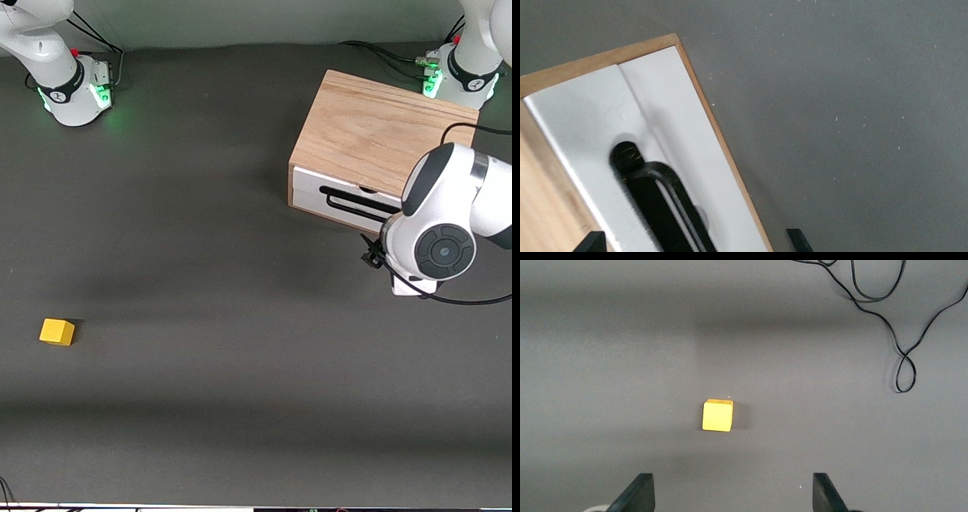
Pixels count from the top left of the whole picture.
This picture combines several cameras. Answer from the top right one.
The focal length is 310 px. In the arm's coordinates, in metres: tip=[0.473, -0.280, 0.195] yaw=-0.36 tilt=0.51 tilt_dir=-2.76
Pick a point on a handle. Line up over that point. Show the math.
Handle: at (678, 229)
Where the gripper would land: (777, 117)
Error right in the image ≈ -0.036 m
Error up in the image ≈ -0.032 m
Image right, in the arm's axes = (cos(yaw), sin(yaw)) = (cos(-0.36), sin(-0.36)) = (0.936, -0.352)
Image up, in the arm's axes = (-sin(yaw), cos(yaw)) = (0.352, 0.936)
Move = error right · image right + error up · image up = -0.036 · (0.936, -0.352) + (-0.032) · (0.352, 0.936) = (-0.045, -0.017) m
Target = tip + move = (0.473, -0.280) + (-0.045, -0.017) = (0.428, -0.297) m
Length of the move = √((-0.045)² + (-0.017)²) = 0.048 m
Lined up before moving (within 0.02 m)? 0.048 ≥ 0.02, so no
